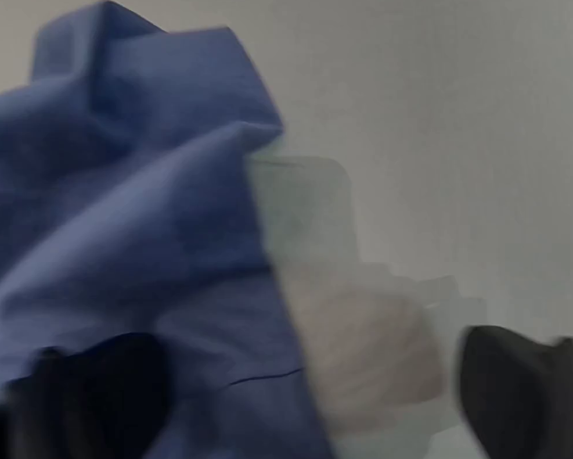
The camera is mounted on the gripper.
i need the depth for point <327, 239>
11.6 centimeters
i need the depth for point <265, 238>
11.4 centimeters
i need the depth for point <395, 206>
12.2 centimeters
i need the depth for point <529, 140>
14.3 centimeters
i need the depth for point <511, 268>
12.0 centimeters
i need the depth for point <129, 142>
11.5 centimeters
